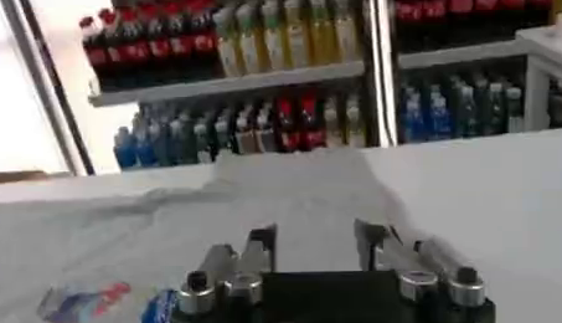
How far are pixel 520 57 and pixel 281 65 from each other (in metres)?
0.76

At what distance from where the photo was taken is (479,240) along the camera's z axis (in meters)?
0.33

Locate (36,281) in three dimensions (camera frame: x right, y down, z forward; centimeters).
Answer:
(-22.3, 10.9, 39.2)

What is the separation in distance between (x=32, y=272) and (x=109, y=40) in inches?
41.53

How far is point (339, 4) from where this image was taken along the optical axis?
3.762 ft

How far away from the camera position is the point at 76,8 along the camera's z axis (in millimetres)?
1846

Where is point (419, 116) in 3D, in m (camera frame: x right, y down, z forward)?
(0.425, -0.138, 1.223)

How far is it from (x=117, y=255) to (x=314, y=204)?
197mm

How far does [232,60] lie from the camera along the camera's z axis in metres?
1.25

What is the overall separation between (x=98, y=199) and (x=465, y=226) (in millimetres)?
423

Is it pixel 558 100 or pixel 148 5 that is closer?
pixel 558 100

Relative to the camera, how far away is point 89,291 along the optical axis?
0.36 metres

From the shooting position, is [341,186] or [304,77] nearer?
[341,186]

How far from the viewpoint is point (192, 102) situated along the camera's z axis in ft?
4.99

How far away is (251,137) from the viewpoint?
133.4cm

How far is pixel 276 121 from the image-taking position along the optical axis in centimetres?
133.7

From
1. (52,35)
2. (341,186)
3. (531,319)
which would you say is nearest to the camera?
(531,319)

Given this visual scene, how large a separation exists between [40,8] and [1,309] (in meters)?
1.92

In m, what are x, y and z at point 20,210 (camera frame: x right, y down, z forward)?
(-0.324, 0.061, 0.534)

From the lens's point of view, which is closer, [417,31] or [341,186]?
[341,186]

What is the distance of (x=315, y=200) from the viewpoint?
0.43m

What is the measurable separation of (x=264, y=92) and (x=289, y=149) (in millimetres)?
272

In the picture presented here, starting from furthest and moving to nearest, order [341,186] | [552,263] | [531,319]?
[341,186]
[552,263]
[531,319]
